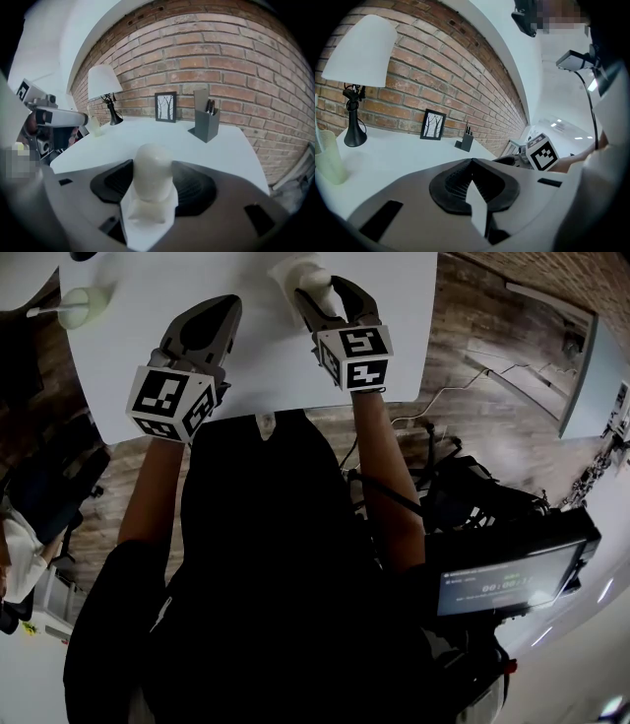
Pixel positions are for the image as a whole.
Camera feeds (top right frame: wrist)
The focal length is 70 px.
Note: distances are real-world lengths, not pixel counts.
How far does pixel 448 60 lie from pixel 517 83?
67.9 centimetres

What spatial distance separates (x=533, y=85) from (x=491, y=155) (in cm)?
120.8

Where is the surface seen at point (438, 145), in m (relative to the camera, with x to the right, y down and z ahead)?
(-0.166, 0.104, 0.344)

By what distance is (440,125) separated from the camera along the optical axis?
15.00 inches

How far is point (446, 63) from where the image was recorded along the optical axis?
288 mm

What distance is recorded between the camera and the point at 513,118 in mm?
1164

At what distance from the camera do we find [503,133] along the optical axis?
1114 mm

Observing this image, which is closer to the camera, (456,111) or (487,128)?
(456,111)

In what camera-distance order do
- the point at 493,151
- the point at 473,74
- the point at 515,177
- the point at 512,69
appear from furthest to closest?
the point at 493,151 → the point at 512,69 → the point at 473,74 → the point at 515,177

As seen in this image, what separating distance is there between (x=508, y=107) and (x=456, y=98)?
27.85 inches

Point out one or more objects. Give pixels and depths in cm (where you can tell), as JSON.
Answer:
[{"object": "grey pen holder", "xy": [465, 141], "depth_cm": 39.9}, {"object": "lamp", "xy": [357, 54]}, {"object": "pale green cup", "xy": [327, 158]}]

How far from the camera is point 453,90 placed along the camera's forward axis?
37.3 cm

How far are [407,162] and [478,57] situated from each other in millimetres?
621

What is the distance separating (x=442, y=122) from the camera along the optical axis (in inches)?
15.18

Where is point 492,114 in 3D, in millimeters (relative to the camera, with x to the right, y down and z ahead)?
(202, -105, 703)

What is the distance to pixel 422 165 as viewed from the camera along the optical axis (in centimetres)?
19.7

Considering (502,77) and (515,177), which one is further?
(502,77)

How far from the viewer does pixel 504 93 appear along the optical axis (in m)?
0.698
